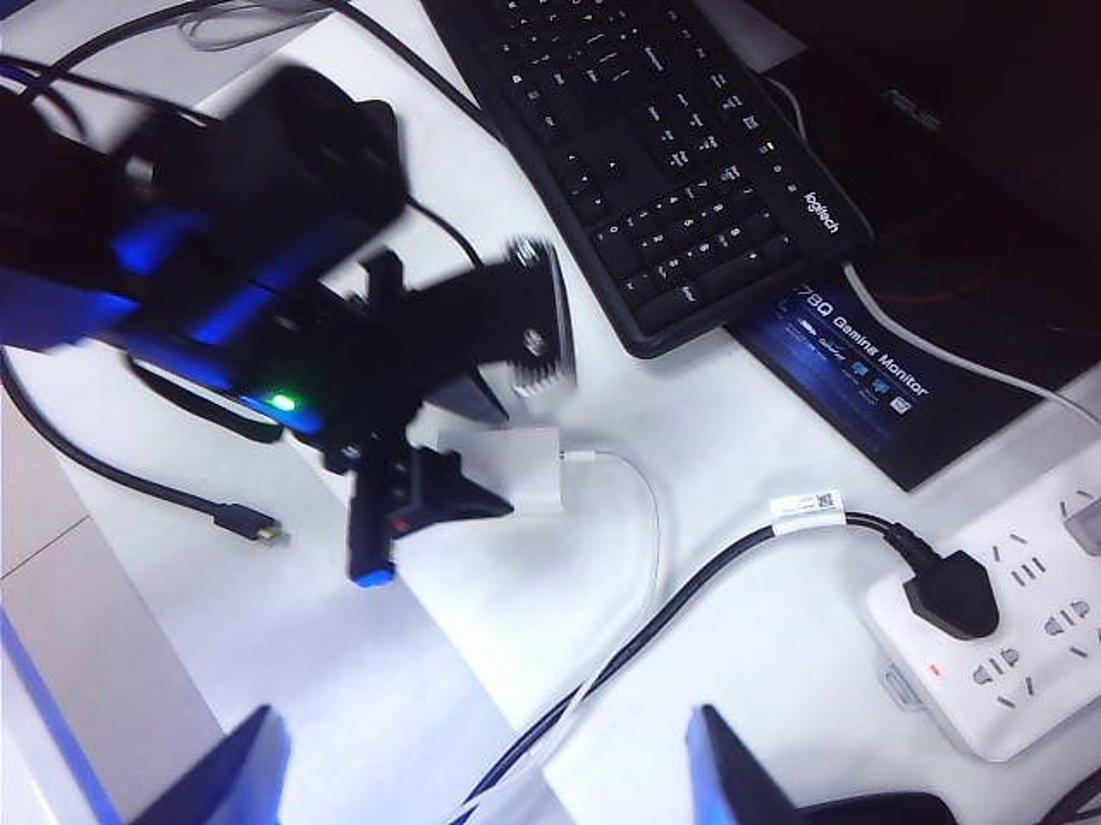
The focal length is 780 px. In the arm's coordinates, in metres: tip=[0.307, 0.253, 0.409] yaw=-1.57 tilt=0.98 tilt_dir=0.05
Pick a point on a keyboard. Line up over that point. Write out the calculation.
Keyboard: pixel (670, 153)
Spot straight below the gripper: (592, 755)
Gap right in the picture: about 0.046 m
Gap up in the picture: about 0.332 m
Picture right, in the arm's axes = (cos(yaw), sin(yaw)) = (cos(-1.57), sin(-1.57)) = (0.001, -1.000)
Picture up, in the arm's axes = (-sin(yaw), cos(yaw)) = (1.000, 0.001)
Move = gap right * picture right + gap up * picture up = 0.046 * (0.001, -1.000) + 0.332 * (1.000, 0.001) = (0.332, -0.046) m
New position = tip + move = (0.307, 0.253) + (0.332, -0.046) = (0.639, 0.207) m
Distance to move = sqrt(0.332^2 + (-0.046)^2) = 0.335 m
Lined up before the move (within 0.02 m)? 0.335 >= 0.02, so no
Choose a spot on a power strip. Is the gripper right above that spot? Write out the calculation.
Power strip: pixel (1017, 636)
Spot straight below the gripper: (592, 755)
Gap right in the picture: about 0.198 m
Gap up in the picture: about 0.054 m
Picture right, in the arm's axes = (cos(yaw), sin(yaw)) = (cos(-1.57), sin(-1.57)) = (0.001, -1.000)
Picture up, in the arm's axes = (-sin(yaw), cos(yaw)) = (1.000, 0.001)
Move = gap right * picture right + gap up * picture up = 0.198 * (0.001, -1.000) + 0.054 * (1.000, 0.001) = (0.054, -0.198) m
New position = tip + move = (0.307, 0.253) + (0.054, -0.198) = (0.361, 0.055) m
Distance to move = sqrt(0.054^2 + (-0.198)^2) = 0.205 m
Lined up (within 0.02 m)? 0.205 >= 0.02, so no
